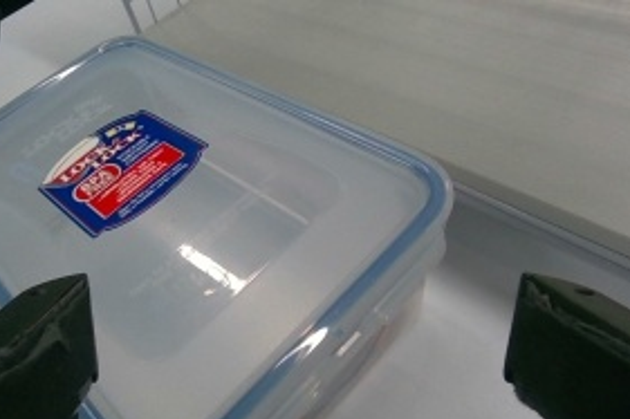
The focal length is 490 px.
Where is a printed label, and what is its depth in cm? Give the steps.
Pixel: (128, 162)
Opposite edges: (72, 219), (167, 124)
Size in pixels = sqrt((167 - 72)^2 + (219 - 124)^2) = 134 px
Physical size ≈ 5.1 cm
Distance from the camera = focal length * physical size / size in pixels = 490 * 5.1 / 134 = 18.6 cm
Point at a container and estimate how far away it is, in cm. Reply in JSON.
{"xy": [245, 218], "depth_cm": 15.0}
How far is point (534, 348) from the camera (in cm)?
8.5
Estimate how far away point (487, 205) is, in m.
0.212
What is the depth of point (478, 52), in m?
0.253
